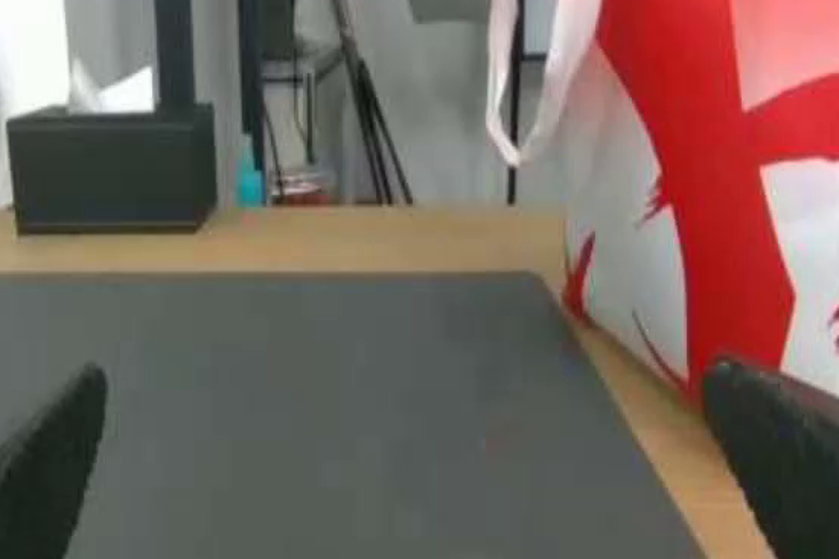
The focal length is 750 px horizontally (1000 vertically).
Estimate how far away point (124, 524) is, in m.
0.349
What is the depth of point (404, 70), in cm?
342.7
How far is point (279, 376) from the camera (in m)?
0.484
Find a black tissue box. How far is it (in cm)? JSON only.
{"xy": [89, 172], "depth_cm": 79.2}
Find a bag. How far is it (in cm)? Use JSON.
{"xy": [804, 101], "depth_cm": 31.8}
